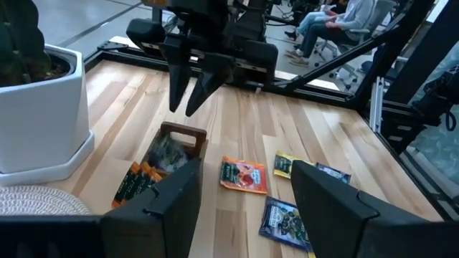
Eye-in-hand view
Operator: what is distance of the dark tea packet at column 168, row 157 to the camera
Report lengths in mm. Just the number.
Robot: 331
Operator: does the gripper need to shift left to line up with the dark tea packet at column 168, row 157
Yes or no?
Robot: Yes.
